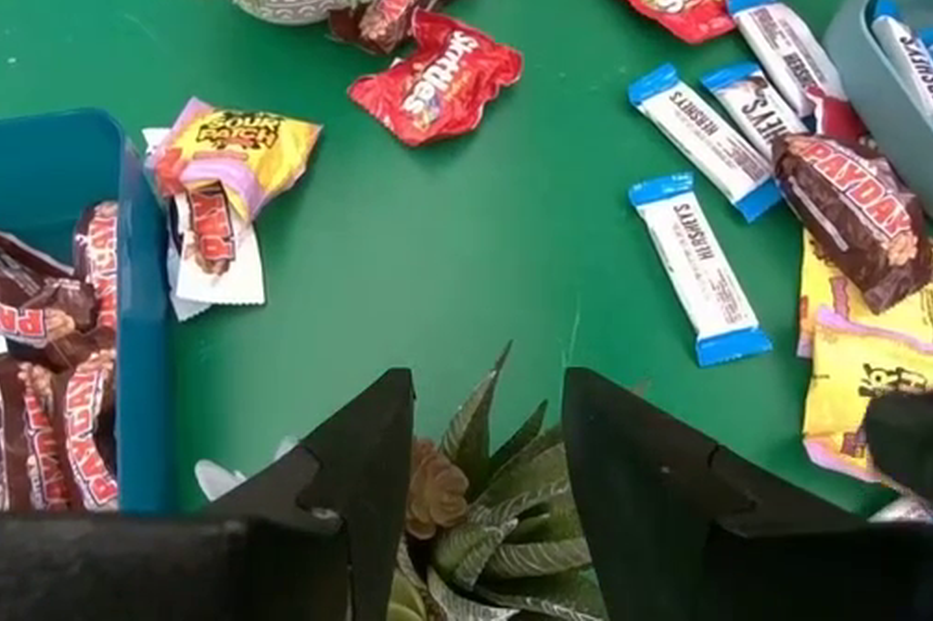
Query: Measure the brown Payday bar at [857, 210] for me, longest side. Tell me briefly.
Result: close to 88mm
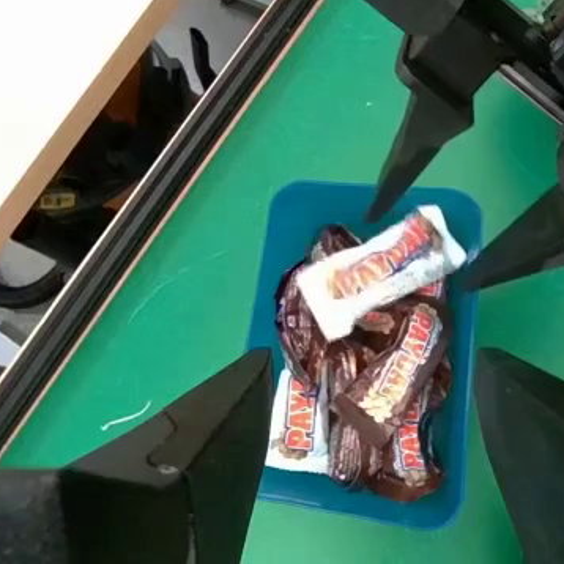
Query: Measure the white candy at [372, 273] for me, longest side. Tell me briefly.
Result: close to 96mm
